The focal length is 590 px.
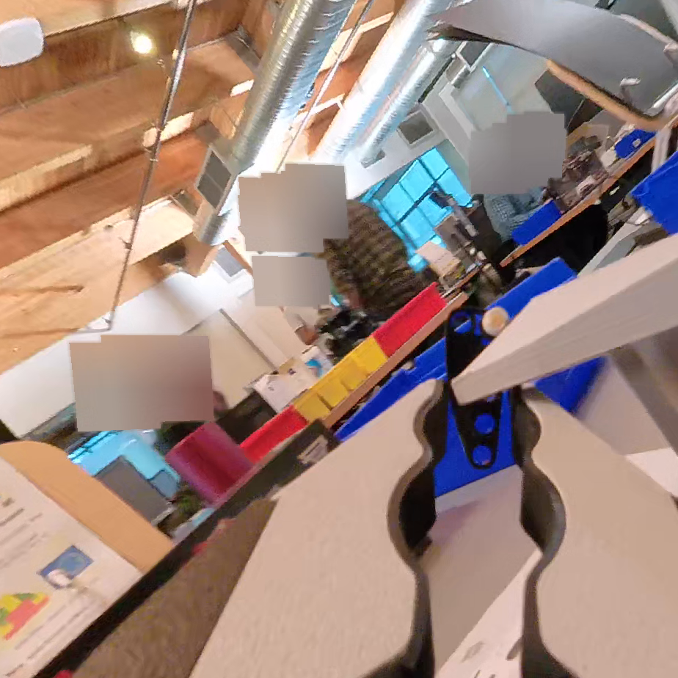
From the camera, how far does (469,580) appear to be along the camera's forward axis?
36.1cm

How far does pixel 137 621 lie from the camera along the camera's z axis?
7.8cm

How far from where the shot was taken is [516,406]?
4.73 inches

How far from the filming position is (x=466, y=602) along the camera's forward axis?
338mm

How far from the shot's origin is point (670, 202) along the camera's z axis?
62.9cm

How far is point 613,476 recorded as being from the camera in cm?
9.1

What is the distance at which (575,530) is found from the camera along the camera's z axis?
0.08m

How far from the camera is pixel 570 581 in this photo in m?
0.07

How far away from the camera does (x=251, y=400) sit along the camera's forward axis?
2.71 meters

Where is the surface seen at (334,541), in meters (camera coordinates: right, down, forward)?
(-0.001, 0.030, 0.087)
